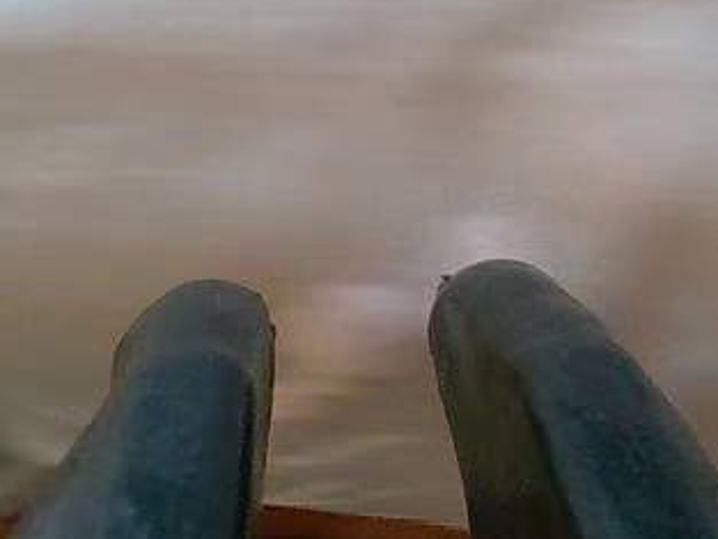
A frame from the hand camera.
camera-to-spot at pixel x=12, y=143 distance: 12.9 cm
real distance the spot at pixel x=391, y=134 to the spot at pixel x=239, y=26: 2.6 cm
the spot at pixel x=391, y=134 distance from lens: 13.0 cm
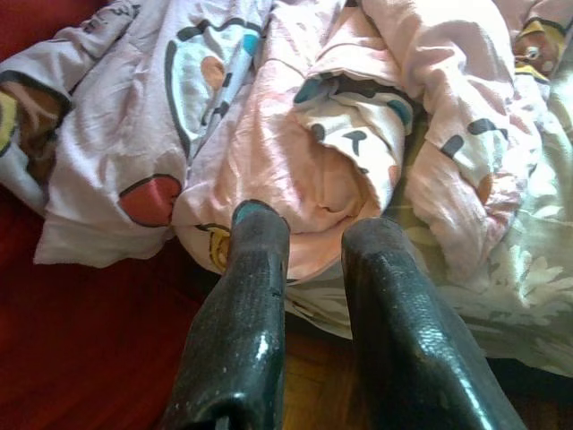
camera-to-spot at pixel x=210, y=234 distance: 34.5 cm
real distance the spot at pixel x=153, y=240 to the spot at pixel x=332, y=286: 19.4 cm
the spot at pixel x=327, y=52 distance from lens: 34.5 cm
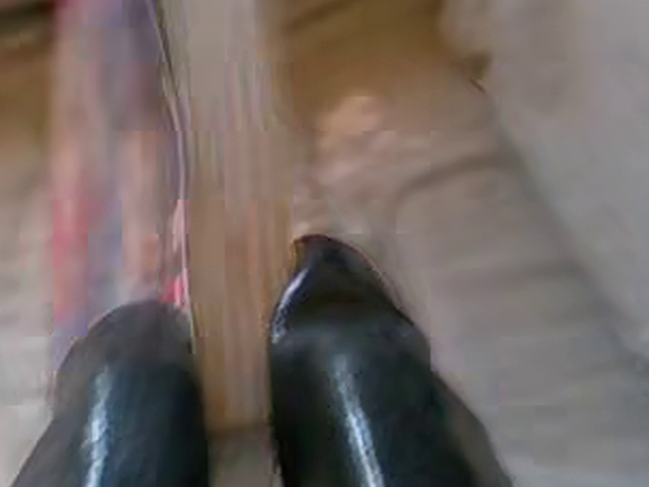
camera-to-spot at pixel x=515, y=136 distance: 46.3 cm
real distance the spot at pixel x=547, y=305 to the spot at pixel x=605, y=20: 13.9 cm
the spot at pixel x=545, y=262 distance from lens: 44.4 cm
